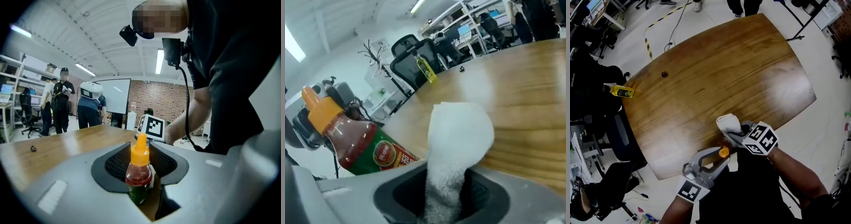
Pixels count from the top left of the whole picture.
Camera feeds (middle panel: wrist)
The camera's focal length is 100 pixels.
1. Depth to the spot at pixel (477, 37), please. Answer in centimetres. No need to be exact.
About 210 centimetres.
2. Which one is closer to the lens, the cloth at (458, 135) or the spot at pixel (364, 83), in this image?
The cloth at (458, 135).
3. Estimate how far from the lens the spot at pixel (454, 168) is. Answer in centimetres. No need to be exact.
About 7 centimetres.
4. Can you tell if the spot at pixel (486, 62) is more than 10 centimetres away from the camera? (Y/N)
Y.
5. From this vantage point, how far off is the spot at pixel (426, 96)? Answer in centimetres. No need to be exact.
About 43 centimetres.
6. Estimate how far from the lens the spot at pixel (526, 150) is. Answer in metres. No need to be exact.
About 0.07 metres.
